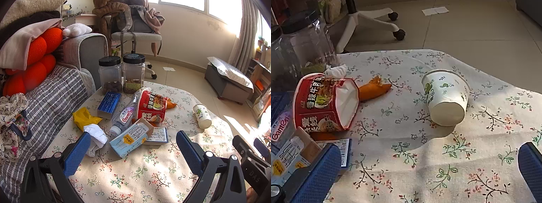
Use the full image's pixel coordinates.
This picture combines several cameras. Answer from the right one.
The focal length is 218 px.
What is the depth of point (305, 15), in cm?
39.2
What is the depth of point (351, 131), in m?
0.345
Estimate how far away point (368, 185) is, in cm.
26.7
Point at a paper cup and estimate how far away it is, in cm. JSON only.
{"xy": [447, 97], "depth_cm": 31.3}
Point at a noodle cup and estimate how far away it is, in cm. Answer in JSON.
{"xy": [325, 102], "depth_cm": 30.6}
